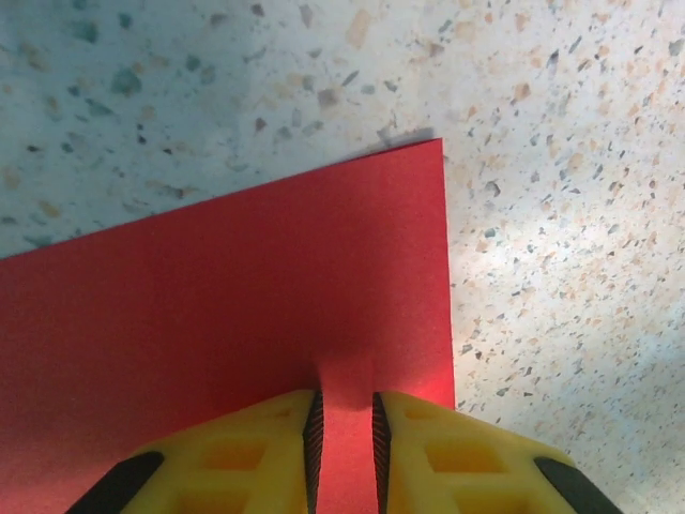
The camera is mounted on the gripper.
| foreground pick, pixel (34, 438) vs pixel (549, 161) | pixel (34, 438) |
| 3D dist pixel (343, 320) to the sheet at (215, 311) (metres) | 0.025 |
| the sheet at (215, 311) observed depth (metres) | 0.073 |
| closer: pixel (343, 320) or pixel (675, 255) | pixel (343, 320) |
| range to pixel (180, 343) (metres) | 0.073 |
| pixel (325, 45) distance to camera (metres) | 0.064 |
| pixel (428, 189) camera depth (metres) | 0.081 |
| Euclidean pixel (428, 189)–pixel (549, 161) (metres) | 0.032 |
